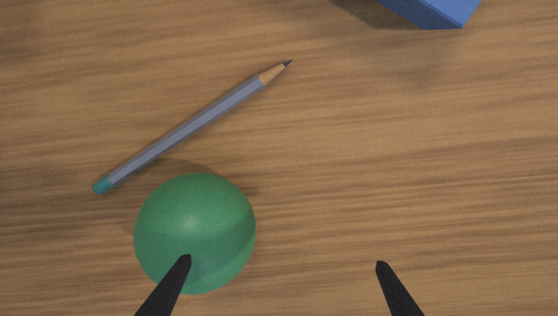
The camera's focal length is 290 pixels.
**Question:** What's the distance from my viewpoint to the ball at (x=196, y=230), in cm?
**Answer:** Depth: 11.6 cm.

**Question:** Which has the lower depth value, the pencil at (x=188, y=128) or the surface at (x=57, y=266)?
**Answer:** The pencil at (x=188, y=128) is closer to the camera.

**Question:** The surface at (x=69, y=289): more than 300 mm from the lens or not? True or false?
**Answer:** false

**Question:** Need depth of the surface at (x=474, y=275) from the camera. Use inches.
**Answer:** Estimated at 7.3 in.

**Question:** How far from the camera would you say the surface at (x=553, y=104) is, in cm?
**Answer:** 14.3 cm.

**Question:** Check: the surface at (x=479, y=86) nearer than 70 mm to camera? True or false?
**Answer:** false

